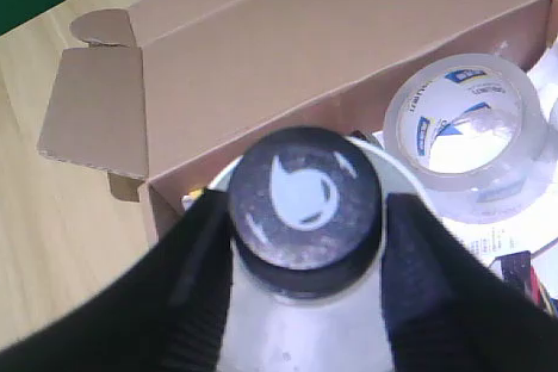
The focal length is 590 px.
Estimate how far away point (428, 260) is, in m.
0.09
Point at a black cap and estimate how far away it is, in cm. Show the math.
Location: (304, 188)
Endpoints: (305, 128), (305, 297)
Size in the image = 297 − 128 = 169 px
Actual size ≈ 3.3 cm
Distance = focal length × actual size ÷ size in the image = 590 × 3.3 ÷ 169 = 11.5 cm
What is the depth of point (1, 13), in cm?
153.5
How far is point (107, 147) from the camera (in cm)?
40.7
